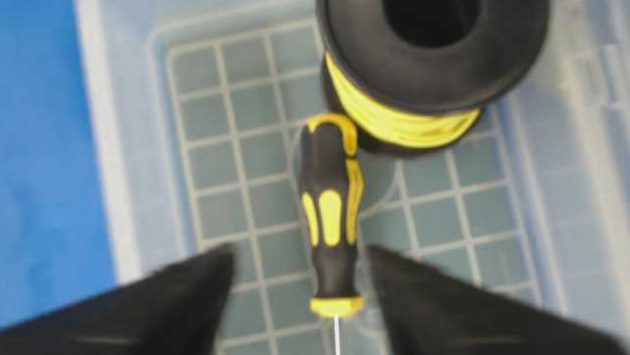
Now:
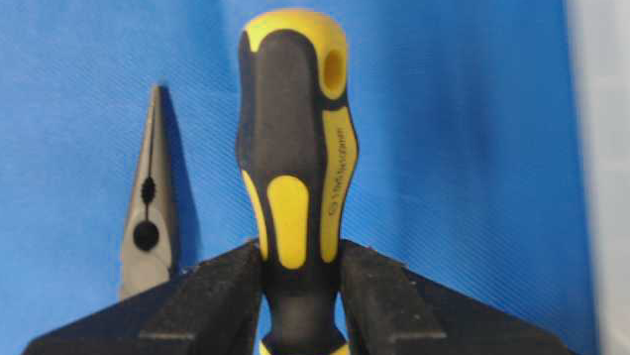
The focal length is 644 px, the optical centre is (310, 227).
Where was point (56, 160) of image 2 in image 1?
out of view
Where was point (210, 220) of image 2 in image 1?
out of view
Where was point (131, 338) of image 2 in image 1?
on the gripper
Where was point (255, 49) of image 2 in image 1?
moved
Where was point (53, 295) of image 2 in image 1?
out of view
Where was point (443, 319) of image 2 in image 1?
on the gripper
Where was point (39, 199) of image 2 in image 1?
out of view
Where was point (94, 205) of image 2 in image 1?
out of view
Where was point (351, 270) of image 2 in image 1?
on the gripper
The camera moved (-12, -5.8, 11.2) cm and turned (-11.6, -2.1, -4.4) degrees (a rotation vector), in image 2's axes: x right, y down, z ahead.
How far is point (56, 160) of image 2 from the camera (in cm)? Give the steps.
Same point in image 1: out of view, so can't triangulate
Depth ≈ 22.6 cm
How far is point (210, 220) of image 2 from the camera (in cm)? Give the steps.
Same point in image 1: out of view, so can't triangulate
Depth ≈ 22.0 cm
